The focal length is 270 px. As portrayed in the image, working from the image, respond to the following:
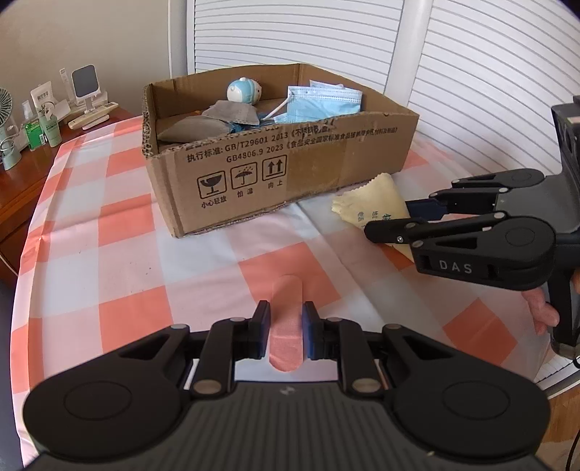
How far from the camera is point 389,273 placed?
0.20 meters

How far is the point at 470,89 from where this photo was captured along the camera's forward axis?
0.32 m

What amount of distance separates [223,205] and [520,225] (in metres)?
0.20

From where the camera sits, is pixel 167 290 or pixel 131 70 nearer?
pixel 167 290

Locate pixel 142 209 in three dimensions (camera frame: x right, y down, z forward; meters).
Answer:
(-0.133, -0.031, 0.223)

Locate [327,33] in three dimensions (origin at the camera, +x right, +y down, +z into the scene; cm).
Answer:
(8.6, -46.3, 45.9)

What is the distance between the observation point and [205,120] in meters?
0.27

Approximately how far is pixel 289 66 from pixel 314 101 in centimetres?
15.6

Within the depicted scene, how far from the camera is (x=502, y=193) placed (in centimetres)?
14.4

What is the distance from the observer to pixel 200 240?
20.6 cm

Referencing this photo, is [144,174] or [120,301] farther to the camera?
[144,174]

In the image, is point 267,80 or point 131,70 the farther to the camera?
point 131,70

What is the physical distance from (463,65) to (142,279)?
53.0cm

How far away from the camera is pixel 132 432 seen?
39mm

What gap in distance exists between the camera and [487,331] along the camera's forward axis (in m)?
0.16

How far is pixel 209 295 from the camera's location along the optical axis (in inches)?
6.91

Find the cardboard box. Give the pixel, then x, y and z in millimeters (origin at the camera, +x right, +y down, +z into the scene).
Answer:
[275,159], at (-9, -61, 193)

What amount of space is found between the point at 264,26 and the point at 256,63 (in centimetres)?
11.4
